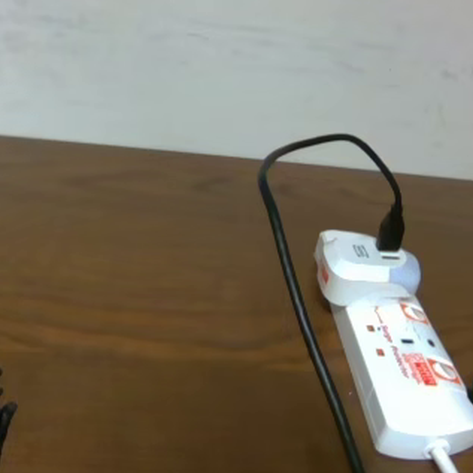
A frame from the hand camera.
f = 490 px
> Tell me how wide the white adapter at 417,405 is. In centimeters, please. Reply in plain English.
I'd say 6.0 cm.
